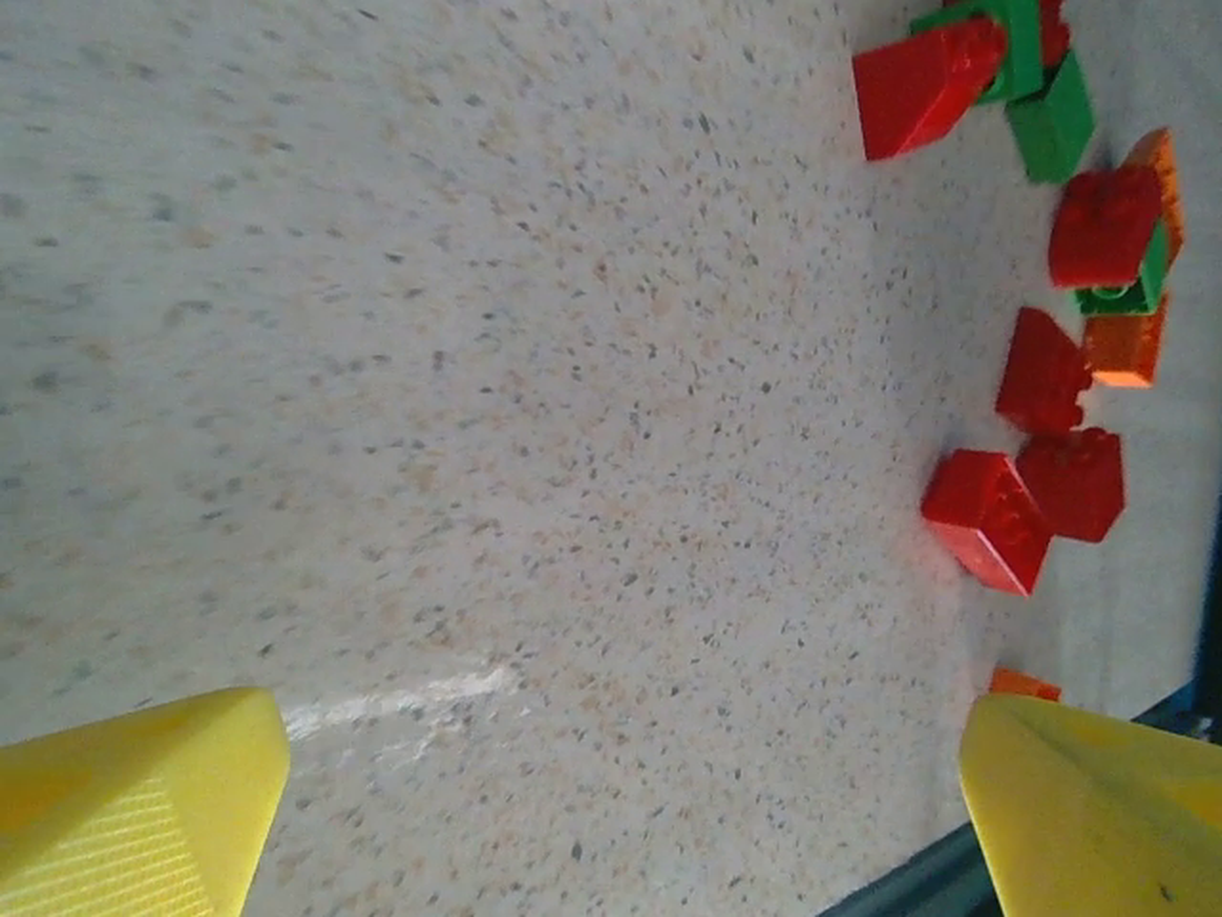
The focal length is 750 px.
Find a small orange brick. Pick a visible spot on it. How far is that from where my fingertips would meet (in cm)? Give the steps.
Where the fingertips would meet: pixel (620, 730), depth: about 9.3 cm
Small orange brick: pixel (1121, 344), depth: about 35.0 cm
Forward = object depth - fingertip depth = 35.0 - 9.3 = 25.7 cm
Right of the fingertips: about 24.2 cm
Down from the fingertips: about -8.8 cm
Total distance = sqrt(forward^2 + right^2 + down^2) = sqrt(25.7^2 + 24.2^2 + (-8.8)^2) = 36.4 cm
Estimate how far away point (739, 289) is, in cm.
20.7
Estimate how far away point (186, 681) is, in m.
0.131
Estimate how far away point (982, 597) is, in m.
0.325
